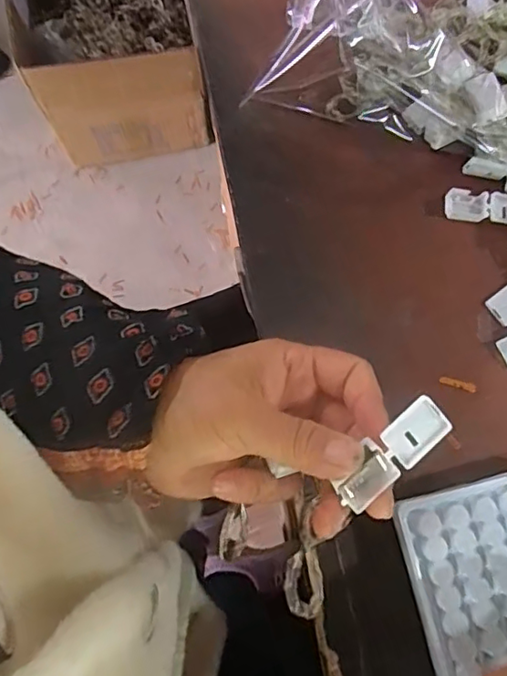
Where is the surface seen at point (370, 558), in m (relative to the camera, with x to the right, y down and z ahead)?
(0.064, 0.116, 0.324)

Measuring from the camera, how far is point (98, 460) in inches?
10.73

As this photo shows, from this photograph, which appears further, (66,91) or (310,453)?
(66,91)

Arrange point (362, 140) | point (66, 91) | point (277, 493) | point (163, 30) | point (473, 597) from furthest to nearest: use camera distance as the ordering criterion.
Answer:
point (163, 30) > point (66, 91) > point (362, 140) > point (473, 597) > point (277, 493)

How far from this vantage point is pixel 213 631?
1.607 ft

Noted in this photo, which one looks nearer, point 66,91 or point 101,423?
point 101,423

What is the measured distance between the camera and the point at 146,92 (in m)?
0.885

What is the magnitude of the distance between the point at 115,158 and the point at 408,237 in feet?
2.867

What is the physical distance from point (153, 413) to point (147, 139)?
0.891m

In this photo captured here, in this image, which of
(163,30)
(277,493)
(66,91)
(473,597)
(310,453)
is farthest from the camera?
(163,30)

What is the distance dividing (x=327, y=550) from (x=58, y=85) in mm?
801

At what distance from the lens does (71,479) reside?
0.932 ft

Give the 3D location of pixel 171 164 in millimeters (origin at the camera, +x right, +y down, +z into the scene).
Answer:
(-165, -354, 1118)

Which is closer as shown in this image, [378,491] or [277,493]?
[378,491]

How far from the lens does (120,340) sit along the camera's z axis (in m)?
0.276

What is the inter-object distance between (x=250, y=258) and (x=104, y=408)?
13.9 cm

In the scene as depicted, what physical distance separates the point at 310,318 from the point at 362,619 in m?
0.163

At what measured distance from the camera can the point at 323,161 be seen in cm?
36.6

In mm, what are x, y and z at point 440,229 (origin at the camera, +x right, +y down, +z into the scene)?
(124, -72, 360)

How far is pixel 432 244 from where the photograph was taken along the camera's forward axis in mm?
361

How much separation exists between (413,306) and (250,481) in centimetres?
15.9

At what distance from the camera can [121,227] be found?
1.113 m

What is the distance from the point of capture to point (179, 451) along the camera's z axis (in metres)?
0.264
